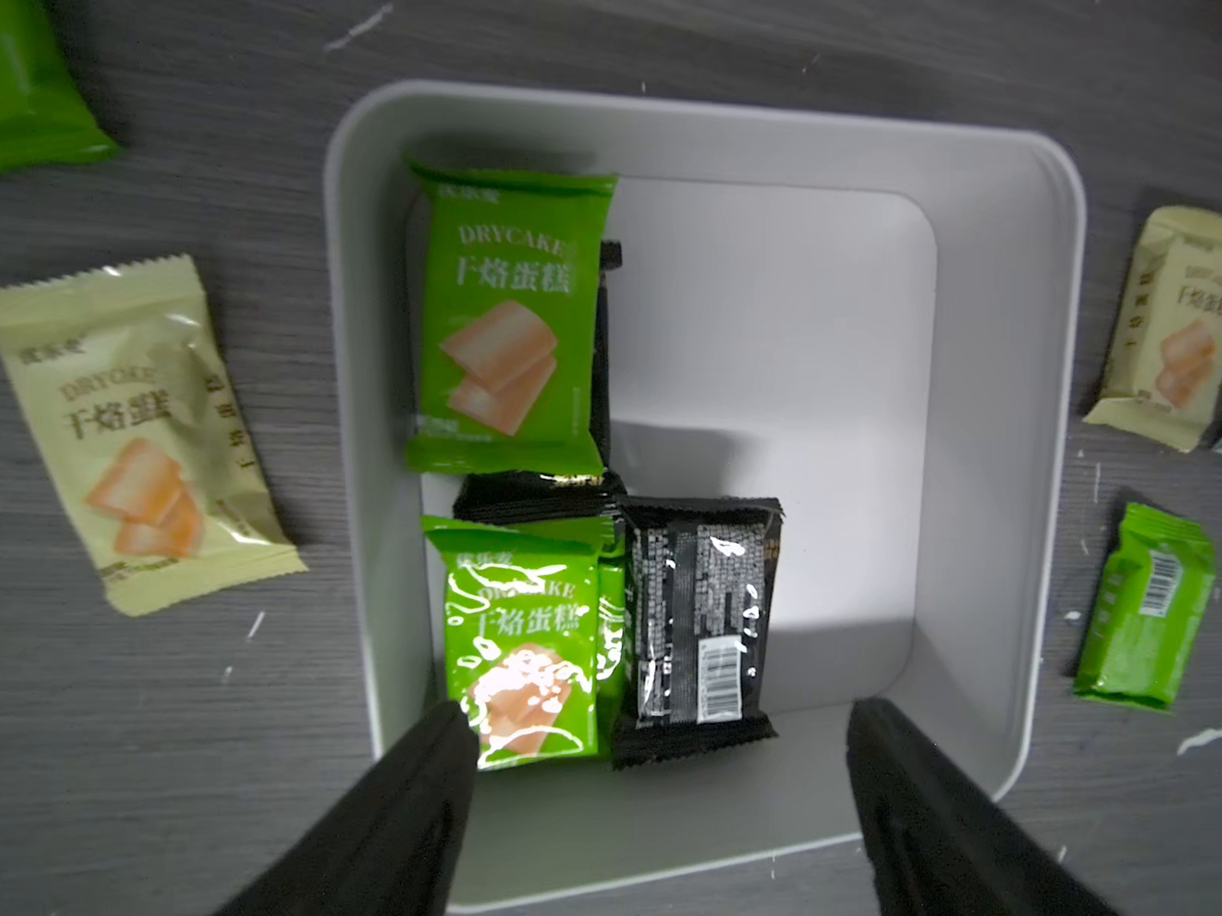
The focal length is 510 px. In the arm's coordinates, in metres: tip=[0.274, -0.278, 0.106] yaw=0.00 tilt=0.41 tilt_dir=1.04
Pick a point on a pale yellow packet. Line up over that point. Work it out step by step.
Pale yellow packet: at (105, 341)
Going straight down, the gripper lands at: (604, 614)
Error right in the picture ≈ -0.129 m
Error up in the picture ≈ 0.072 m
Picture right, in the arm's axes = (cos(yaw), sin(yaw)) = (cos(0.00), sin(0.00)) = (1.000, 0.000)
Picture up, in the arm's axes = (-sin(yaw), cos(yaw)) = (0.000, 1.000)
Move = error right · picture right + error up · picture up = -0.129 · (1.000, 0.000) + 0.072 · (0.000, 1.000) = (-0.129, 0.072) m
Target = tip + move = (0.274, -0.278) + (-0.129, 0.072) = (0.145, -0.206) m
Distance to move = √((-0.129)² + 0.072²) = 0.148 m
Lined up to begin with (within 0.02 m)? 0.148 ≥ 0.02, so no
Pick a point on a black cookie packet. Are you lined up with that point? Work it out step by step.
Black cookie packet: at (701, 545)
Going straight down, the gripper lands at: (604, 614)
Error right in the picture ≈ 0.029 m
Error up in the picture ≈ 0.017 m
Picture right, in the arm's axes = (cos(yaw), sin(yaw)) = (cos(0.00), sin(0.00)) = (1.000, 0.000)
Picture up, in the arm's axes = (-sin(yaw), cos(yaw)) = (0.000, 1.000)
Move = error right · picture right + error up · picture up = 0.029 · (1.000, 0.000) + 0.017 · (0.000, 1.000) = (0.029, 0.017) m
Target = tip + move = (0.274, -0.278) + (0.029, 0.017) = (0.303, -0.261) m
Distance to move = √(0.029² + 0.017²) = 0.034 m
Lined up (within 0.02 m)? 0.034 ≥ 0.02, so no
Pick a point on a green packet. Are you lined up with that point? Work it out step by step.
Green packet: at (1160, 571)
Going straight down, the gripper lands at: (604, 614)
Error right in the picture ≈ 0.233 m
Error up in the picture ≈ -0.010 m (as if seen from straight overhead; perspective puts the point's pixel above the landing spot)
Picture right, in the arm's axes = (cos(yaw), sin(yaw)) = (cos(0.00), sin(0.00)) = (1.000, 0.000)
Picture up, in the arm's axes = (-sin(yaw), cos(yaw)) = (0.000, 1.000)
Move = error right · picture right + error up · picture up = 0.233 · (1.000, 0.000) + (-0.010) · (0.000, 1.000) = (0.233, -0.010) m
Target = tip + move = (0.274, -0.278) + (0.233, -0.010) = (0.507, -0.288) m
Distance to move = √(0.233² + (-0.010)²) = 0.233 m
Lined up (within 0.02 m)? 0.233 ≥ 0.02, so no
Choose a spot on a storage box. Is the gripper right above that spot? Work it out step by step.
Storage box: at (844, 288)
Going straight down, the gripper lands at: (604, 614)
Error right in the picture ≈ 0.091 m
Error up in the picture ≈ 0.093 m
Picture right, in the arm's axes = (cos(yaw), sin(yaw)) = (cos(0.00), sin(0.00)) = (1.000, 0.000)
Picture up, in the arm's axes = (-sin(yaw), cos(yaw)) = (0.000, 1.000)
Move = error right · picture right + error up · picture up = 0.091 · (1.000, 0.000) + 0.093 · (0.000, 1.000) = (0.091, 0.093) m
Target = tip + move = (0.274, -0.278) + (0.091, 0.093) = (0.365, -0.185) m
Distance to move = √(0.091² + 0.093²) = 0.130 m
Lined up (within 0.02 m)? 0.130 ≥ 0.02, so no
